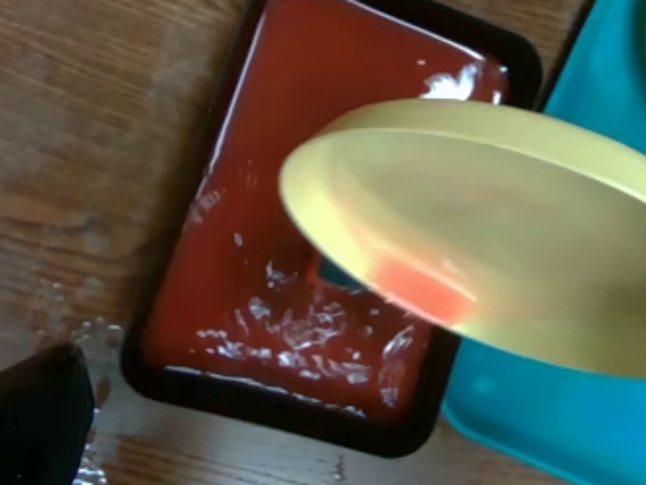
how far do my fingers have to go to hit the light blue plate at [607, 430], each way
5.7 inches right, 11.9 inches down, 9.8 inches forward

